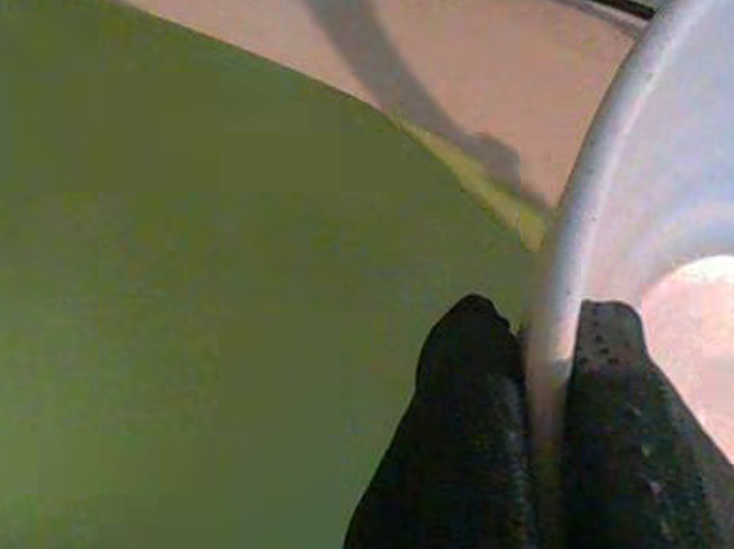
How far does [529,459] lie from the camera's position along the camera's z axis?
6.4 cm

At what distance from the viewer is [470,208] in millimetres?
208

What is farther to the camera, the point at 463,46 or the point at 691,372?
the point at 463,46

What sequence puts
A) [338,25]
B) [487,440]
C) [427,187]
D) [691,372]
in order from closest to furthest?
[487,440]
[691,372]
[427,187]
[338,25]

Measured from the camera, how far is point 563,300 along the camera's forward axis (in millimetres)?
71

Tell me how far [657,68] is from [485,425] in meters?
0.04

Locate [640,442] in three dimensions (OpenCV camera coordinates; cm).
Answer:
(2.3, 1.4, 6.2)

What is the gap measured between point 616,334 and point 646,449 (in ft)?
0.05

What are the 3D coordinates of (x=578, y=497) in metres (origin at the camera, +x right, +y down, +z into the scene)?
(0.018, 0.019, 0.064)

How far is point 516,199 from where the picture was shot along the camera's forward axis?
0.22m

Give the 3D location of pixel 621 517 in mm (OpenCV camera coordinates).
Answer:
(20, 19, 58)

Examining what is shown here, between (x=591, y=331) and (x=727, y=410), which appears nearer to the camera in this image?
(x=591, y=331)

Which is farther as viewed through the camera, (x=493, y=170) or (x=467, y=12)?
(x=467, y=12)

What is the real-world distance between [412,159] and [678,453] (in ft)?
0.52

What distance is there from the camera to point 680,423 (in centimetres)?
6.4

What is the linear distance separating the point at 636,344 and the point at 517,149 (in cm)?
17.6

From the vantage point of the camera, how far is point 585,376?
0.07m

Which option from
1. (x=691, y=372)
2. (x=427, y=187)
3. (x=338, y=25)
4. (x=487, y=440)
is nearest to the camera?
(x=487, y=440)

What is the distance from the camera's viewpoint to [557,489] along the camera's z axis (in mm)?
68

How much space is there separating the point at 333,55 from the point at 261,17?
23 millimetres

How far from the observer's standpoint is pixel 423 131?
0.747 ft

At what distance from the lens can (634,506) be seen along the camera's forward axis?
0.06 meters
